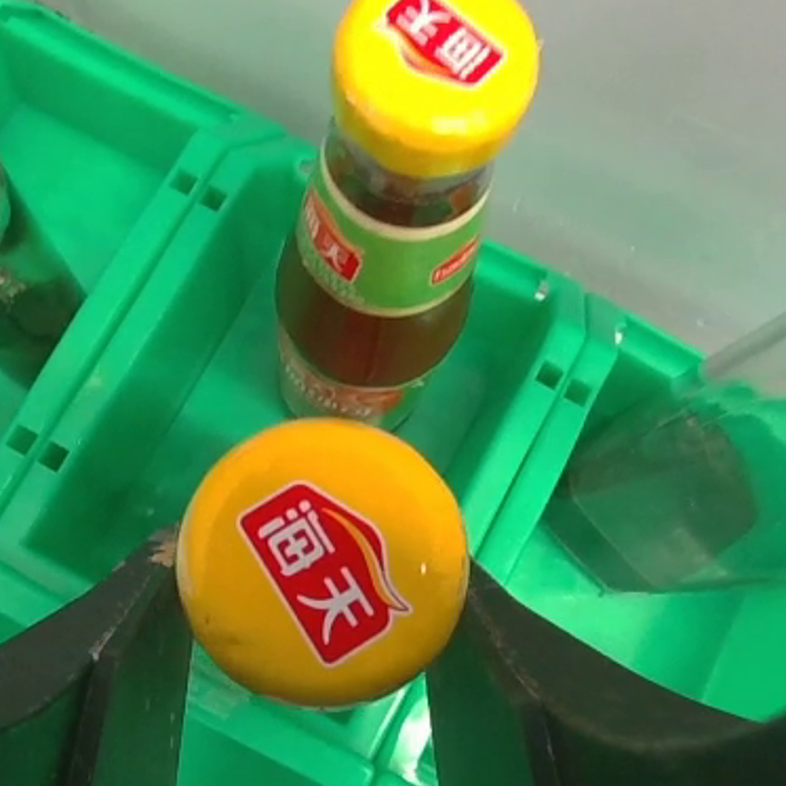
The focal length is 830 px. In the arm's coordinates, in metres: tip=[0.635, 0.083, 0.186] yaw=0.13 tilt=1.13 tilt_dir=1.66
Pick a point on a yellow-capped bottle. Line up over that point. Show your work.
Yellow-capped bottle: pixel (437, 45)
Spot straight below the gripper: (306, 552)
Error right in the image ≈ 0.018 m
Error up in the image ≈ 0.073 m
Image right, in the arm's axes = (cos(yaw), sin(yaw)) = (cos(0.13), sin(0.13)) = (0.992, 0.130)
Image up, in the arm's axes = (-sin(yaw), cos(yaw)) = (-0.130, 0.992)
Move = error right · image right + error up · image up = 0.018 · (0.992, 0.130) + 0.073 · (-0.130, 0.992) = (0.008, 0.075) m
Goal = tip + move = (0.635, 0.083) + (0.008, 0.075) = (0.643, 0.158) m
Distance to move = √(0.008² + 0.075²) = 0.075 m
Lined up before moving (within 0.02 m)? 0.075 ≥ 0.02, so no
